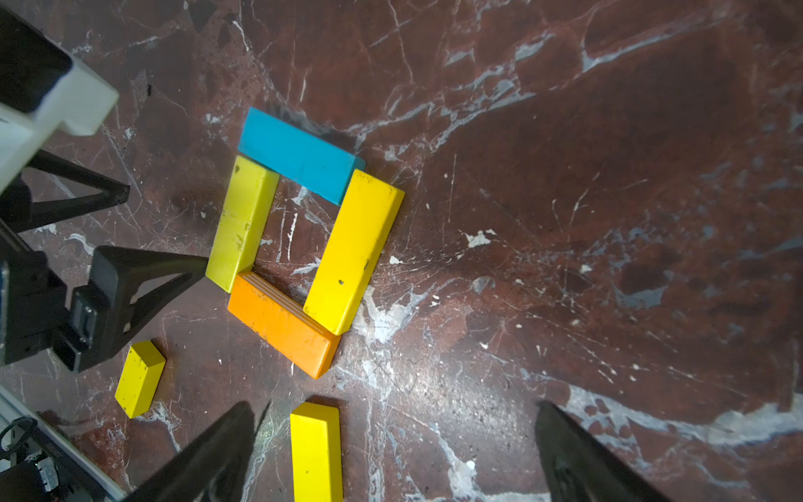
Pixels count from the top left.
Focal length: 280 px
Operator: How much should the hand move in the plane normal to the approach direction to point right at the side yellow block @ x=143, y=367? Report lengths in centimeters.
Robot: 22.0 centimeters left, 10.7 centimeters down
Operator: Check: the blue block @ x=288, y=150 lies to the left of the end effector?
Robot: yes
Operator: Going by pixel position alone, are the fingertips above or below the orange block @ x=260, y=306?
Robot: below
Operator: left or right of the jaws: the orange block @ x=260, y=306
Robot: left
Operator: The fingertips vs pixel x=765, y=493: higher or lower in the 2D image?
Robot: higher
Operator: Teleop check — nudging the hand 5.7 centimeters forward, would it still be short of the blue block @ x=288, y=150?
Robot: yes
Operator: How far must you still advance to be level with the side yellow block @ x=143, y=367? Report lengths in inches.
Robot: 4.6 inches
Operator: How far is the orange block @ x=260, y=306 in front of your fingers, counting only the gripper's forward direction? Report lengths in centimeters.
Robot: 9.7 centimeters
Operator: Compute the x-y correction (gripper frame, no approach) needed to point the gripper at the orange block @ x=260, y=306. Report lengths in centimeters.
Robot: 9.2 centimeters left, 3.1 centimeters down
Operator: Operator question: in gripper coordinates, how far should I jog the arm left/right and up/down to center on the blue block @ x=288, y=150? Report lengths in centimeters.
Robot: 6.8 centimeters left, 6.2 centimeters up
